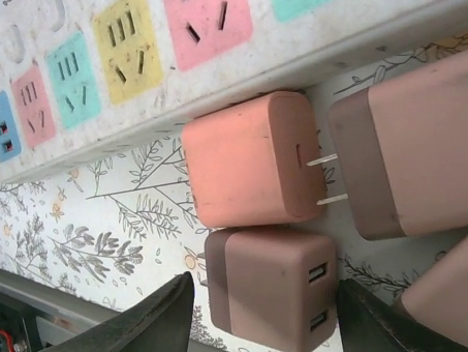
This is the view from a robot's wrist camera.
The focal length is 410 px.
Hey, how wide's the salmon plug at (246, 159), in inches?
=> 1.9 in.
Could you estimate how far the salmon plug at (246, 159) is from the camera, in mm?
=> 131 mm.
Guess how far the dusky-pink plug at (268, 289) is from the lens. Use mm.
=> 137 mm.
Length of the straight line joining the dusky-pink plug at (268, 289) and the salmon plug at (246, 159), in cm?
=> 4.3 cm.
